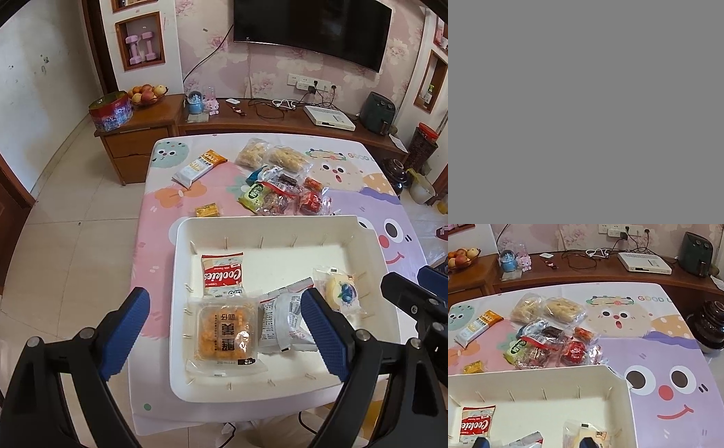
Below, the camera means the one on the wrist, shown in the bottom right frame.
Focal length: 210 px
### Estimate the camera's range to the spot at [662, 254]. Use m.
About 1.55 meters.

### What's nearer the camera in this picture, the cartoon-print tablecloth at [685, 425] or the spot at [644, 292]?
The cartoon-print tablecloth at [685, 425].

### I'd like to know how much farther the spot at [549, 259] is than the spot at [673, 356] from where the camera is. Use m.
About 0.96 meters.

